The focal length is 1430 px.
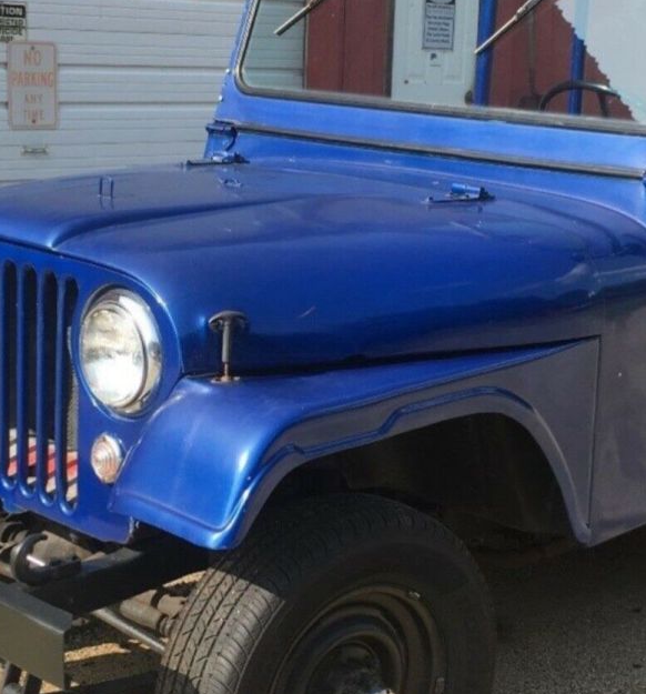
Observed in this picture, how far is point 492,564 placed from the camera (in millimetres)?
3471

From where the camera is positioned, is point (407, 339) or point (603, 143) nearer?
point (407, 339)

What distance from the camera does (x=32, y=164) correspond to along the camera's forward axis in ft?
26.4

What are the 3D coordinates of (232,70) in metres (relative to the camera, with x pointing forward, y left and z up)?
(4.09, 0.26, 0.79)

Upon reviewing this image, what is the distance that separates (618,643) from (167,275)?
186cm

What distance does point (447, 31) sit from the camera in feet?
11.9

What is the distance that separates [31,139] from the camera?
7.99 metres

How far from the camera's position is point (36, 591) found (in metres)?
2.48

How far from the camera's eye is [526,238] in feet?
9.61

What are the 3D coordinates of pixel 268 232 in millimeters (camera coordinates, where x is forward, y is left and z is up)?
(2746, 105, 220)

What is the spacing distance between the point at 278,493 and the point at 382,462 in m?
0.34

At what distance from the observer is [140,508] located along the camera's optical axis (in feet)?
7.78

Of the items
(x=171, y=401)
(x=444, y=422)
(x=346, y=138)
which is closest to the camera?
(x=171, y=401)

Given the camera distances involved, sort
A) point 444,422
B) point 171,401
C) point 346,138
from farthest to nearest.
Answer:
point 346,138 > point 444,422 > point 171,401

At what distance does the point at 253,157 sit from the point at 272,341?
1.49m

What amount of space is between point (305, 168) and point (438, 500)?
1.01 meters

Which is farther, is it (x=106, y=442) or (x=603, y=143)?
(x=603, y=143)

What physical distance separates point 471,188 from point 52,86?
5244 millimetres

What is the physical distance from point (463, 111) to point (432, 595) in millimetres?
1360

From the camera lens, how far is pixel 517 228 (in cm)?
298

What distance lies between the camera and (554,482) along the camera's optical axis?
2924 millimetres

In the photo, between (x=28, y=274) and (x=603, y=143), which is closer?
(x=28, y=274)

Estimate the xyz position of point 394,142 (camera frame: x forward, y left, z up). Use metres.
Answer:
(3.59, -0.18, 0.52)
